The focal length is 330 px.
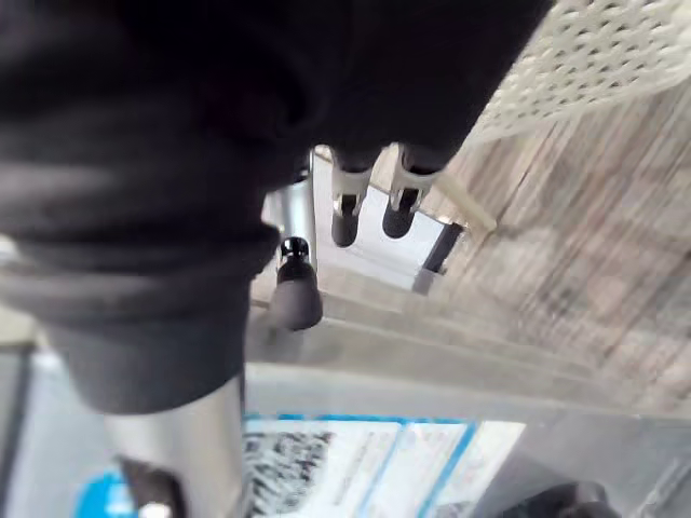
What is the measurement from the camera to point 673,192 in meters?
0.482

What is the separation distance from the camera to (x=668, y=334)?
47.5 centimetres

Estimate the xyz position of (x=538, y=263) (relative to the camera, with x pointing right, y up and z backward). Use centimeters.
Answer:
(39.0, 1.6, -63.5)

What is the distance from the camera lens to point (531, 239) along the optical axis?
2.143 feet

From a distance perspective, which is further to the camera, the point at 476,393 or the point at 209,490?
the point at 476,393

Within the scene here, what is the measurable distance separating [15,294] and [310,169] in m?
0.089

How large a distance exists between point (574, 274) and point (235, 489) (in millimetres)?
672

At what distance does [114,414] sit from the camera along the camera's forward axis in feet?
0.198

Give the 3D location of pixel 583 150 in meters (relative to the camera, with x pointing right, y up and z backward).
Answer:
(0.450, 0.223, -0.596)

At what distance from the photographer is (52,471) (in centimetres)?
8.4

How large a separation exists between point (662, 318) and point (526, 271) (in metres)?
0.215

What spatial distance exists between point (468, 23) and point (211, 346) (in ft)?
0.232

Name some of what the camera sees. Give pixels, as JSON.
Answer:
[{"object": "cream perforated laundry basket", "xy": [605, 55]}]

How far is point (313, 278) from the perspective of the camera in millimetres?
117

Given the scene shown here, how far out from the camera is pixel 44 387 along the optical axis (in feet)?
0.262

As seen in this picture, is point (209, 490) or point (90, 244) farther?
point (209, 490)

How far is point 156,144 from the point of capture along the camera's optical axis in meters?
0.041

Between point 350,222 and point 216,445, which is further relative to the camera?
point 350,222
